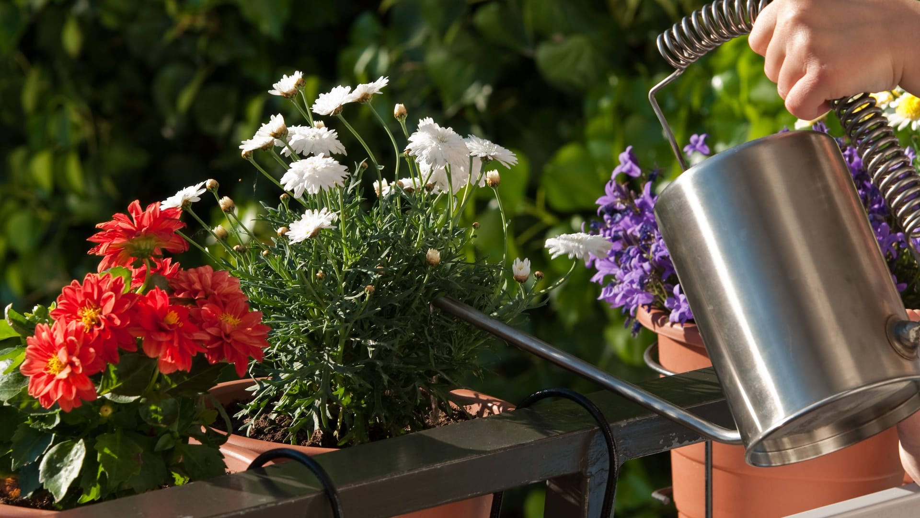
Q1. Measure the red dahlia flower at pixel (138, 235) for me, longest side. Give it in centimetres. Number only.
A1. 6.6

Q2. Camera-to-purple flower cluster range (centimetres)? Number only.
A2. 115.2

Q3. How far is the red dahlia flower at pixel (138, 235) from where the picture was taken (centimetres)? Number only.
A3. 87.9

